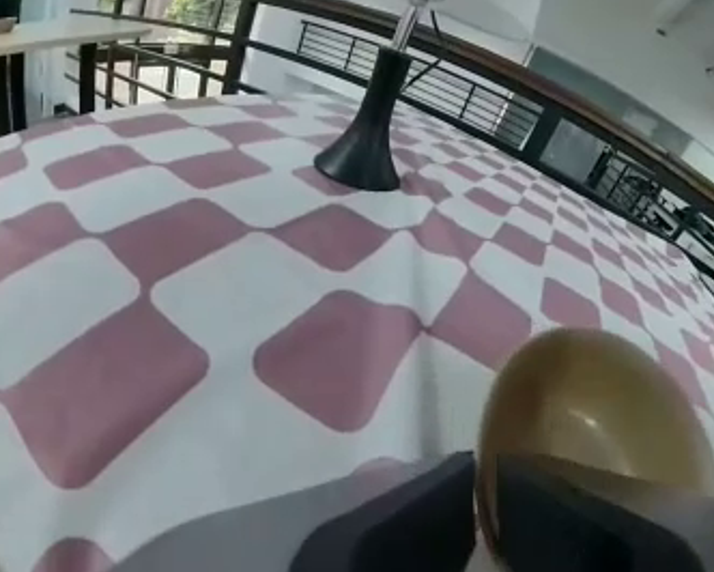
Operator: If I'm looking through this camera, how far away is the surface at column 226, row 153? No need to be exact.
Robot: Around 33 centimetres.
Operator: If I'm looking through this camera, how far away is the surface at column 237, row 312? No need to be exact.
Robot: Around 18 centimetres.
Operator: If I'm looking through this camera, how far away is the surface at column 347, row 299? No need to be exact.
Robot: Around 20 centimetres.
Operator: If I'm looking through this camera, how far away is the surface at column 457, row 87? No need to be exact.
Robot: Around 594 centimetres.
Operator: If I'm looking through this camera, how far away is the surface at column 551, row 181? No need to be exact.
Robot: Around 72 centimetres.
Operator: If I'm looking through this camera, how far away is the surface at column 493, row 250? No need to be exact.
Robot: Around 31 centimetres.
Operator: Let me know the depth of the surface at column 534, row 192. No need to be exact.
Robot: Around 56 centimetres.
